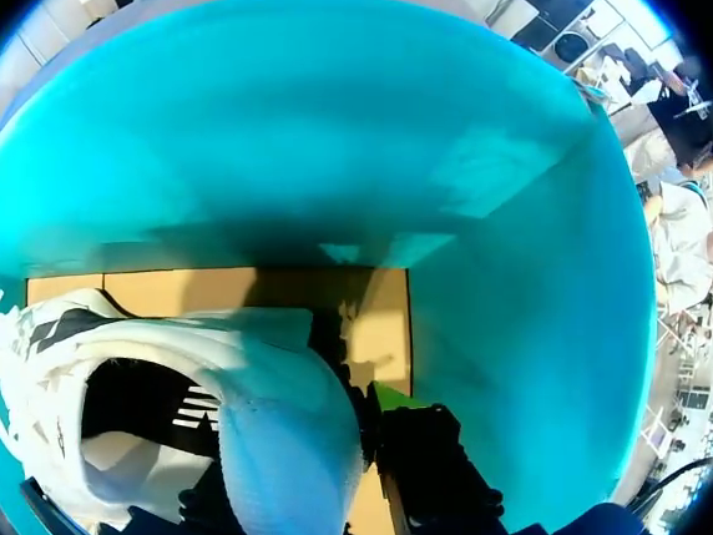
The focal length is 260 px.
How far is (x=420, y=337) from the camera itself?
0.14 m

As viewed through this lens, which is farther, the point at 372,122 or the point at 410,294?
the point at 410,294

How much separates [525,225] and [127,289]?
211 mm

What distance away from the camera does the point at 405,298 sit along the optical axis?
0.16 meters

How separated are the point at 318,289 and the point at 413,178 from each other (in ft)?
0.32

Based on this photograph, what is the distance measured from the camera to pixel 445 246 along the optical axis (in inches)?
4.47

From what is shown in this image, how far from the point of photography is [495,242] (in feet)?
0.26

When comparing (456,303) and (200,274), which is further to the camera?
(200,274)

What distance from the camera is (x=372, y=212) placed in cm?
8.5

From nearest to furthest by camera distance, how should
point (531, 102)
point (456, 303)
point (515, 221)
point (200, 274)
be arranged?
point (531, 102) → point (515, 221) → point (456, 303) → point (200, 274)

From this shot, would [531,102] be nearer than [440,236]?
Yes

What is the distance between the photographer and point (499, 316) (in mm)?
78

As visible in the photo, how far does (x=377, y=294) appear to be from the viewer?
15.5cm

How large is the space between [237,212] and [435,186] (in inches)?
2.36

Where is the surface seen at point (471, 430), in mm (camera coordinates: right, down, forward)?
(49, 66, 86)

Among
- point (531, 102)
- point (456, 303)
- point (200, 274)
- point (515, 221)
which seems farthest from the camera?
point (200, 274)

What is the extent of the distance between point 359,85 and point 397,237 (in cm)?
7.7

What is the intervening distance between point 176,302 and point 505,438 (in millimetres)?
179

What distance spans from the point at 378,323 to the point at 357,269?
34 millimetres

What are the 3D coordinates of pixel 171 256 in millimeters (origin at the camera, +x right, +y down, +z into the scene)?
(-94, -7, 110)

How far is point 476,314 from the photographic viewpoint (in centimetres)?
9.1

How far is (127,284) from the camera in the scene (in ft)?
0.41

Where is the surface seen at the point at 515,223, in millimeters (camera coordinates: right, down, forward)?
(48, -14, 69)
